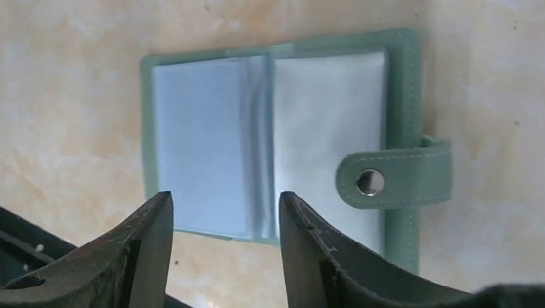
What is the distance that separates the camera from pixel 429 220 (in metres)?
0.195

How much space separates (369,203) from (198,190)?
0.108 m

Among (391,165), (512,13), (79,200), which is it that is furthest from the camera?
(79,200)

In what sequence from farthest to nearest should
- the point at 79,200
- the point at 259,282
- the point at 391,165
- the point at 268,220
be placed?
1. the point at 79,200
2. the point at 259,282
3. the point at 268,220
4. the point at 391,165

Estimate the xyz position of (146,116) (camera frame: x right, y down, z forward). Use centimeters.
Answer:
(-7.7, -2.3, 25.2)

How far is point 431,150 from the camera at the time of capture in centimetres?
14.8

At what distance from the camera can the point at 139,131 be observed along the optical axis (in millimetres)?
256

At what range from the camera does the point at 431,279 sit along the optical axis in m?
0.199

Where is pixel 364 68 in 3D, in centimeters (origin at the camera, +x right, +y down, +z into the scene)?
(3.5, -3.3, 16.5)

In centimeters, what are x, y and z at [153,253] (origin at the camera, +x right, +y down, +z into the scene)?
(-3.2, 2.6, 11.0)

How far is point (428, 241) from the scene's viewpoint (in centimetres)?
19.7

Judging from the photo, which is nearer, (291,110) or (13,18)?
(291,110)

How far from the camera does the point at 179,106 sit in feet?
0.748

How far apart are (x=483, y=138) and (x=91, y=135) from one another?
228 millimetres

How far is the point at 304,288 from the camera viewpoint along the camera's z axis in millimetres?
105

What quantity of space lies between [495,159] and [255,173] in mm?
105

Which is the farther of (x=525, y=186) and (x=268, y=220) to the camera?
(x=268, y=220)

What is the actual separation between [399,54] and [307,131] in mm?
57

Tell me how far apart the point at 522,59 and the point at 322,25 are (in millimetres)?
83

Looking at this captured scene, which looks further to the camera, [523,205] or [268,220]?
[268,220]

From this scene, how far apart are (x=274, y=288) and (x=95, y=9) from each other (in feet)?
0.660

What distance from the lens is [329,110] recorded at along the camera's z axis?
0.184 meters

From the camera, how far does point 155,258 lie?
0.377 ft
